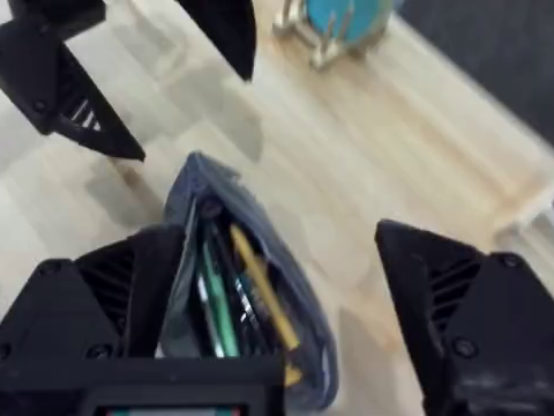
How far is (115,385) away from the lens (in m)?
0.097

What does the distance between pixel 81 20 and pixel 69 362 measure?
25.2 cm

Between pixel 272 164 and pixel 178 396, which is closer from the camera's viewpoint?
pixel 178 396

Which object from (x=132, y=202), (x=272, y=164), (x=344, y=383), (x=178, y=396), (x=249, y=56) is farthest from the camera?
(x=272, y=164)

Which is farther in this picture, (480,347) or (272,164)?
(272,164)

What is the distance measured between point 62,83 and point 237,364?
214mm

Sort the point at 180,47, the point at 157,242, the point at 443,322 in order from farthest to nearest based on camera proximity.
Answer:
1. the point at 180,47
2. the point at 157,242
3. the point at 443,322

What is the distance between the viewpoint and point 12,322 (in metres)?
0.121

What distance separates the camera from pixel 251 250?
12.91 inches

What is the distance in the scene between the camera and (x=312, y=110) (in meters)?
0.474

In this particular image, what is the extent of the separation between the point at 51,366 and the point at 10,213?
34.2 centimetres

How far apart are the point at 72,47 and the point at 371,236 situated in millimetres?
386

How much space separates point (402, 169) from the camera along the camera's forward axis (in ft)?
1.494

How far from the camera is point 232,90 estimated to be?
0.471 m

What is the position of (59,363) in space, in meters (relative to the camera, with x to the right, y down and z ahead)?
(-0.054, 0.038, 0.105)

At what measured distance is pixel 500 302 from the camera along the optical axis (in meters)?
0.122

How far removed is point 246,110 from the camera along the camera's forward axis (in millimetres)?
463

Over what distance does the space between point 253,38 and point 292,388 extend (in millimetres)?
262

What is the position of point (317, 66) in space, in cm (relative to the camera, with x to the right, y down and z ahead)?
(4.8, -16.5, 48.9)

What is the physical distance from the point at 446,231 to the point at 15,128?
446mm

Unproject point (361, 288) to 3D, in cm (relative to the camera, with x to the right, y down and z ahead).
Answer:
(7.9, 7.5, 39.7)

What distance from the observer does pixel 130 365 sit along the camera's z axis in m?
0.102

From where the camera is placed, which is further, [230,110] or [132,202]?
[230,110]
